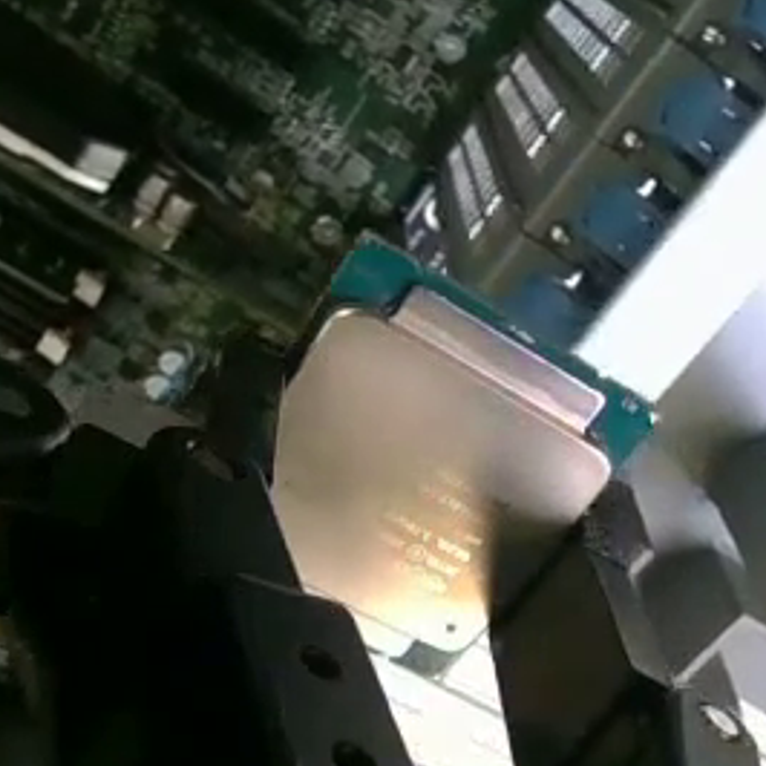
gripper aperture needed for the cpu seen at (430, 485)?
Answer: About 1.7in
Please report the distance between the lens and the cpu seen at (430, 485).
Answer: About 5.7in
